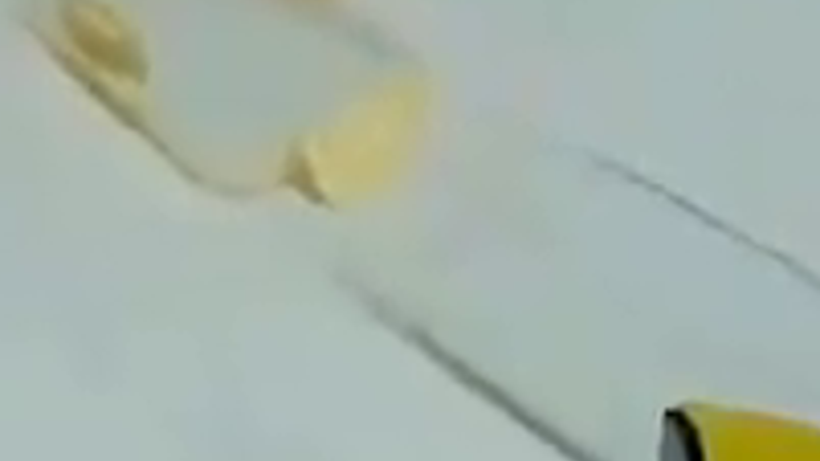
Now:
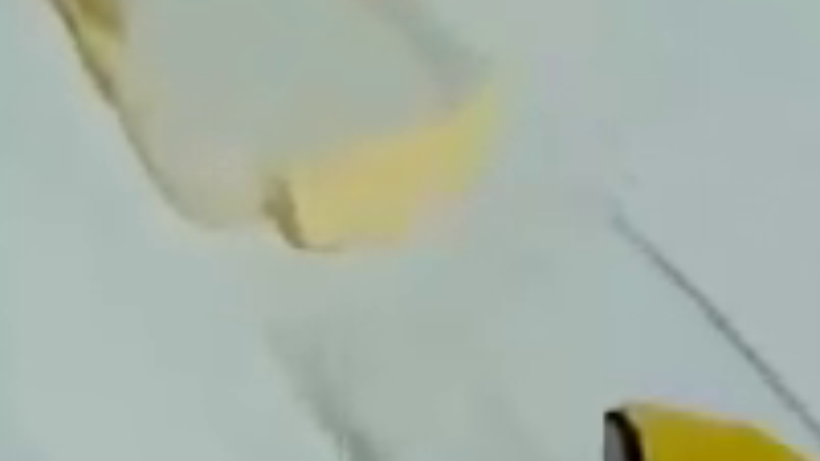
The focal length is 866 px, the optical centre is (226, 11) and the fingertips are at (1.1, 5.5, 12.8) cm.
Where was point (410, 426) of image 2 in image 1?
[442, 315]
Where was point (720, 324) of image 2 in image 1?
[681, 203]
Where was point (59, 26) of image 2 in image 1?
[71, 80]
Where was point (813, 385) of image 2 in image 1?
[778, 233]
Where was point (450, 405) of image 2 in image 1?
[474, 297]
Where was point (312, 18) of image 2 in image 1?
[282, 40]
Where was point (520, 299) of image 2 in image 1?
[507, 214]
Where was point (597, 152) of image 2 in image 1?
[539, 102]
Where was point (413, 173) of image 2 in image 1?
[396, 135]
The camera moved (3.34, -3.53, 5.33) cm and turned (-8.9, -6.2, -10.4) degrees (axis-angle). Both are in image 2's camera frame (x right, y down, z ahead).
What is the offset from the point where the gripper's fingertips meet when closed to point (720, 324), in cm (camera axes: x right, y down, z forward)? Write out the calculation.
Match in image 1: (681, 203)
Lens distortion: too large to triangulate
Depth ~ 20.5 cm
Right of the camera ~ 14.0 cm
Down from the camera ~ 8.9 cm
From the fingertips = (right, down, depth) - fingertips = (14.0, 8.9, 20.5) - (1.1, 5.5, 12.8) = (12.9, 3.4, 7.7) cm
If I closed now, would that point be between the fingertips? no
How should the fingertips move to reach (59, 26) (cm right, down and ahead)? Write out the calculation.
Match in image 1: (71, 80)
Lens distortion: small
Without the rotation = (71, 80) rotated by (8.9, 6.2, 10.4) degrees = (168, -75)
Shift in x = 168 - 59 = 109 px
Pixels from centre = 168 - 226 = -58 px
Depth = (focal length * move right - pixels from centre * move ahead) / shift = (866 * 3.34 - (-58) * 5.33) / 109 = (2892.44 - (-309.14)) / 109 = 3201.58 / 109 = 29.4 cm
Right of the camera = (x - centre x) * depth / focal length = (59 - 226) * 29.4 / 866 = -5.7 cm
Down from the camera = (y - centre y) * depth / focal length = (26 - 11) * 29.4 / 866 = 0.5 cm
From the fingertips = (right, down, depth) - fingertips = (-5.7, 0.5, 29.4) - (1.1, 5.5, 12.8) = (-6.8, -5.0, 16.6) cm
If I closed now, would that point be between the fingertips? no
